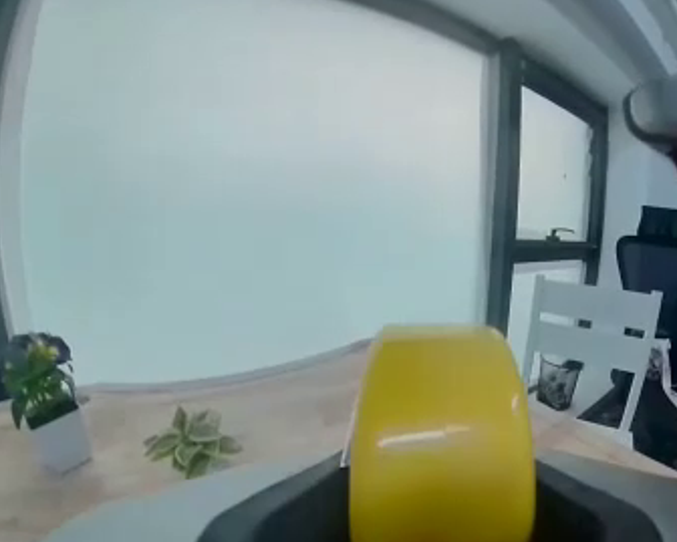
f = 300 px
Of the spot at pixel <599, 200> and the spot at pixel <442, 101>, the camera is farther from the spot at pixel <599, 200>.
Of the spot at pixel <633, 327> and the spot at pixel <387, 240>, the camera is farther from the spot at pixel <387, 240>.
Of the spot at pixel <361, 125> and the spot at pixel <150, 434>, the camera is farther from the spot at pixel <361, 125>.
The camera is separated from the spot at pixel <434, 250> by 108.2 centimeters.
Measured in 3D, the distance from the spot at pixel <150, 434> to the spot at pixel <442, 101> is 122.8 centimeters.
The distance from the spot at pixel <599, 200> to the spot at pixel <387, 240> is 139.7 centimeters.
